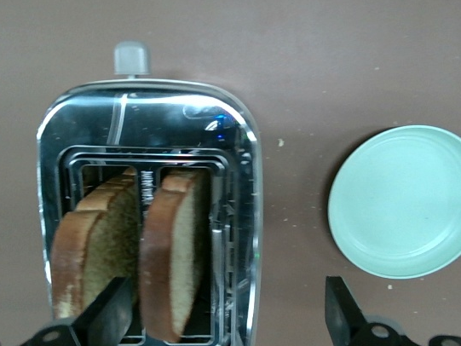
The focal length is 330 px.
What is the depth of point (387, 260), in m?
0.43
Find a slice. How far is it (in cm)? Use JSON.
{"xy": [174, 249], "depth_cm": 19.6}
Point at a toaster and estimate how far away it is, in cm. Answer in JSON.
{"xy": [151, 125], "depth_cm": 21.4}
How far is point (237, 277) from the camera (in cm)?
24.3
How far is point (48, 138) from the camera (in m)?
0.21
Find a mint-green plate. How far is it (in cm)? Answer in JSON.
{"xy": [409, 201], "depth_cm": 42.2}
